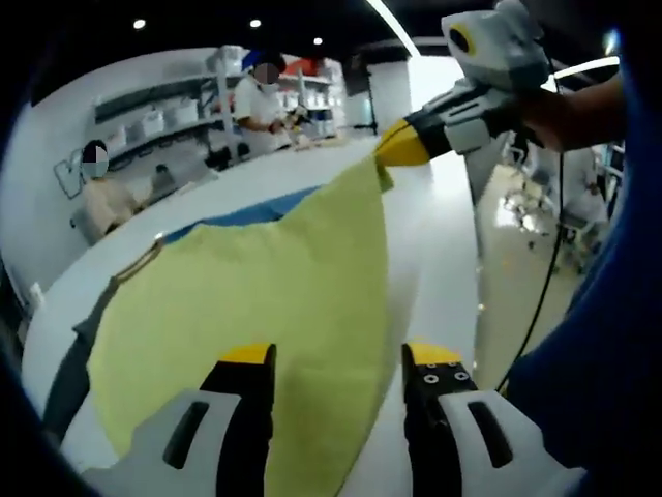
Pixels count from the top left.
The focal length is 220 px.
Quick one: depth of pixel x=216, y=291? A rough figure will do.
About 0.20 m.
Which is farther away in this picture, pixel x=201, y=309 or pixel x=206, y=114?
Pixel x=206, y=114 is further.
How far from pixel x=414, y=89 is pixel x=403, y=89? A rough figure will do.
Close to 0.25 m.
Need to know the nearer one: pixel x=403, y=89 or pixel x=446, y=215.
The nearer one is pixel x=446, y=215.
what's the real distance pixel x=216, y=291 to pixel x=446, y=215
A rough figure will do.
Estimated: 0.32 m.
